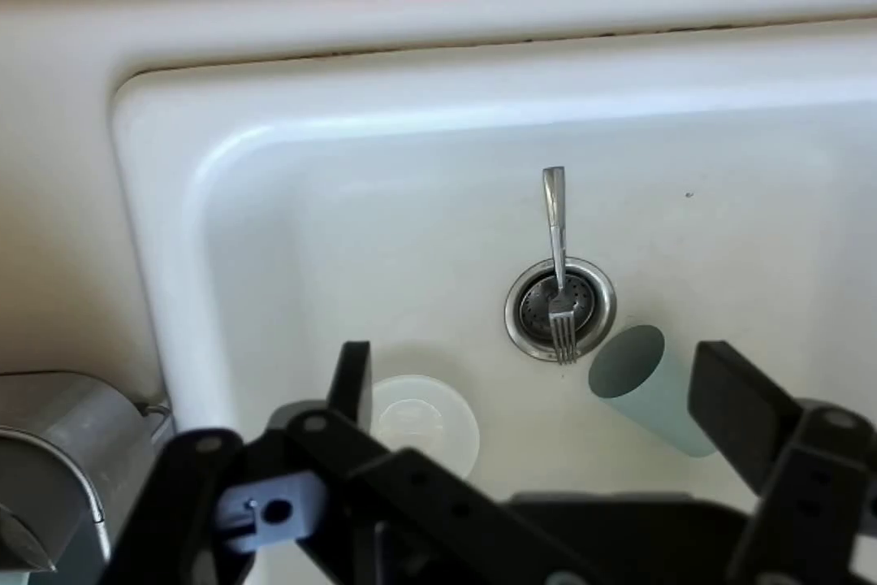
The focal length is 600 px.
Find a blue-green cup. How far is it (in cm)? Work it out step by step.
Location: (661, 413)
Edge pixels: (640, 426), (683, 362)
Size in pixels = sqrt((683 - 640)^2 + (426 - 362)^2) = 77 px
Actual size ≈ 7.4 cm
Distance from the camera = focal length * actual size / size in pixels = 600 * 7.4 / 77 = 57.7 cm
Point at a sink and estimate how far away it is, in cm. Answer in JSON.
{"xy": [465, 88], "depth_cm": 35.0}
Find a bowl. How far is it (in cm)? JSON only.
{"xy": [428, 427], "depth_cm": 61.0}
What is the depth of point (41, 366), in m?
0.419
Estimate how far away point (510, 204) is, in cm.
55.4
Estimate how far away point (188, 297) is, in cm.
39.7
